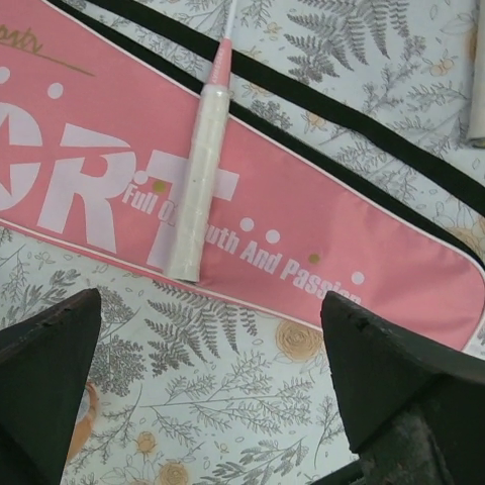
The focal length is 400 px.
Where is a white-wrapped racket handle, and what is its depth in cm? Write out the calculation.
Position in the image: (197, 182)
Edge pixels: (180, 280), (215, 84)
Size in pixels = √((215 − 180)² + (280 − 84)²) = 199 px
Real size ≈ 16.4 cm
Distance = focal length × real size / size in pixels = 400 × 16.4 / 199 = 33.0 cm
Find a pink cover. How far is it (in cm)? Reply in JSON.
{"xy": [313, 244], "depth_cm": 32.2}
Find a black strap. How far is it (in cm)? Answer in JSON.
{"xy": [374, 132], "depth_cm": 33.2}
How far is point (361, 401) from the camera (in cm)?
10.7
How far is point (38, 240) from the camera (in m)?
0.387
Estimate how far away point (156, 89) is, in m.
0.355
